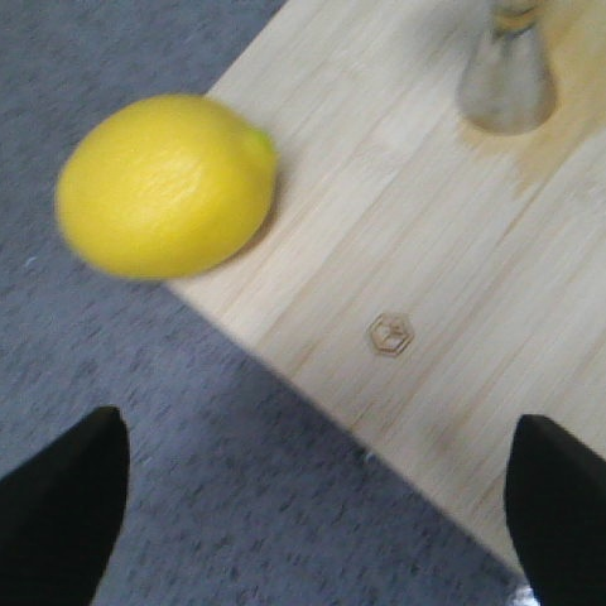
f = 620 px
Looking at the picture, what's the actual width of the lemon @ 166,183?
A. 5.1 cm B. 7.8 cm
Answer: B
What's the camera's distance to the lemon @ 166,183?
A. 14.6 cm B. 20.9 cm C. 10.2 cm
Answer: B
